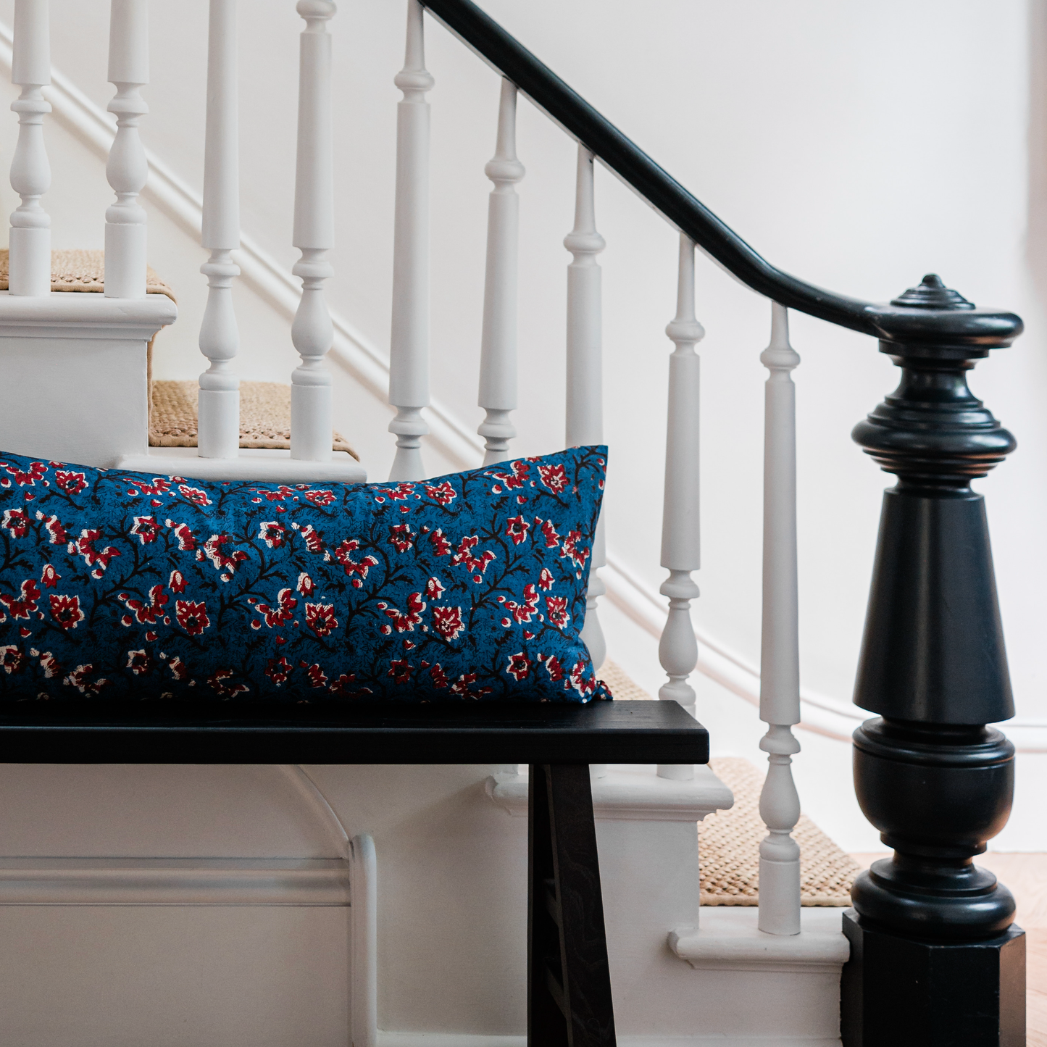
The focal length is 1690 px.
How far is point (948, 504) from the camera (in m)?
1.900
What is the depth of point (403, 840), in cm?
200.0
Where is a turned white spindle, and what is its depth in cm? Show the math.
Location: (780, 637)
Endpoints: (775, 303), (780, 931)
Apparent size = sqrt((780 - 775)**2 + (931 - 303)**2) = 628 px
Real size ~ 75.0 cm
Distance from the camera = focal length * real size / apparent size = 1690 * 75.0 / 628 = 201.8 cm
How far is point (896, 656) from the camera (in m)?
1.915
